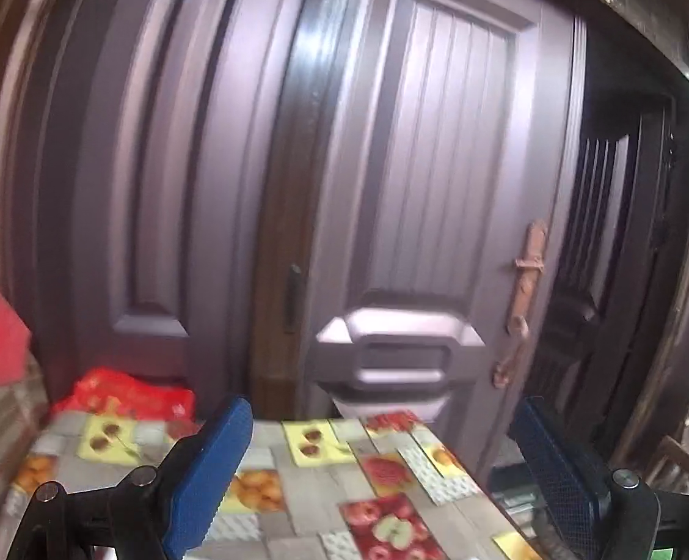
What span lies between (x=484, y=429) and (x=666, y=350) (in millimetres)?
955

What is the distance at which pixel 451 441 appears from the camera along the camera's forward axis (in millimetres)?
1179

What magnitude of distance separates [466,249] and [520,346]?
378 mm

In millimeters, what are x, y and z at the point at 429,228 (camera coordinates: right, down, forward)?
(221, -137, 963)

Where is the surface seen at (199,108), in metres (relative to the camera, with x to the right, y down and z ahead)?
(-0.339, -0.394, 0.758)

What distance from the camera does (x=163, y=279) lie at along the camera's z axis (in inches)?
33.09

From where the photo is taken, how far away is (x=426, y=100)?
0.87 m

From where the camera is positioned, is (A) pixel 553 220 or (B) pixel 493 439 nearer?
(A) pixel 553 220

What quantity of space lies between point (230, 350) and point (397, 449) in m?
0.47

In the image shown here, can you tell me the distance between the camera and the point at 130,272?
0.82 m

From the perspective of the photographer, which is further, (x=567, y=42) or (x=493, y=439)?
(x=493, y=439)

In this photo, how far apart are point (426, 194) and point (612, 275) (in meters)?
1.22

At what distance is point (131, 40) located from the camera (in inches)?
26.30

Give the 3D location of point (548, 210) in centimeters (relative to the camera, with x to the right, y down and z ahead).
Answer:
(62.4, -22.5, 103.2)

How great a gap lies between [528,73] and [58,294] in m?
1.40

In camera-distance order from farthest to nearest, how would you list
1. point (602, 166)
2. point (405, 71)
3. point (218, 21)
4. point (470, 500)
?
point (602, 166)
point (405, 71)
point (218, 21)
point (470, 500)

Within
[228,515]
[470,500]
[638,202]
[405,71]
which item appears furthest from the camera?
[638,202]

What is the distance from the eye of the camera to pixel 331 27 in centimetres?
65.7

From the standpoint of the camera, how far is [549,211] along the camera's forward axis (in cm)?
103.4

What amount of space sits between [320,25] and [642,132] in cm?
161.0

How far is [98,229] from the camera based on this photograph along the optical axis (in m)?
0.77

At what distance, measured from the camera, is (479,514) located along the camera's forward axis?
20.63 inches

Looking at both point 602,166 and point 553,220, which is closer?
point 553,220
